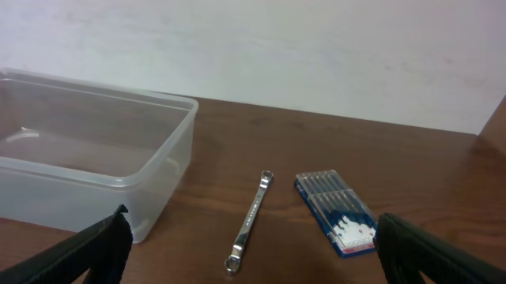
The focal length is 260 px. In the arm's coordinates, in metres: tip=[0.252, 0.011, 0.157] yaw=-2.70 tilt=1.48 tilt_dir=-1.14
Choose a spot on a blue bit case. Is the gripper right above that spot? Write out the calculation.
Blue bit case: at (334, 211)
Going straight down, the gripper lands: below the image
Gap right in the image ≈ 0.124 m
Gap up in the image ≈ 0.181 m
Image right, in the arm's axes = (cos(yaw), sin(yaw)) = (cos(-2.70), sin(-2.70)) = (-0.904, -0.427)
Image up, in the arm's axes = (-sin(yaw), cos(yaw)) = (0.427, -0.904)
Move = gap right × image right + gap up × image up = 0.124 × (-0.904, -0.427) + 0.181 × (0.427, -0.904) = (-0.035, -0.217) m
New position = tip + move = (0.252, 0.011) + (-0.035, -0.217) = (0.217, -0.206) m
Length of the move = √((-0.035)² + (-0.217)²) = 0.220 m
Lined up (within 0.02 m)? 0.220 ≥ 0.02, so no
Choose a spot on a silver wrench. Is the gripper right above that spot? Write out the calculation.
Silver wrench: at (249, 221)
Going straight down, the gripper lands: below the image
Gap right in the image ≈ 0.013 m
Gap up in the image ≈ 0.160 m
Image right, in the arm's axes = (cos(yaw), sin(yaw)) = (cos(-2.70), sin(-2.70)) = (-0.904, -0.427)
Image up, in the arm's axes = (-sin(yaw), cos(yaw)) = (0.427, -0.904)
Move = gap right × image right + gap up × image up = 0.013 × (-0.904, -0.427) + 0.160 × (0.427, -0.904) = (0.057, -0.150) m
New position = tip + move = (0.252, 0.011) + (0.057, -0.150) = (0.309, -0.139) m
Length of the move = √(0.057² + (-0.150)²) = 0.160 m
Lined up (within 0.02 m)? 0.160 ≥ 0.02, so no
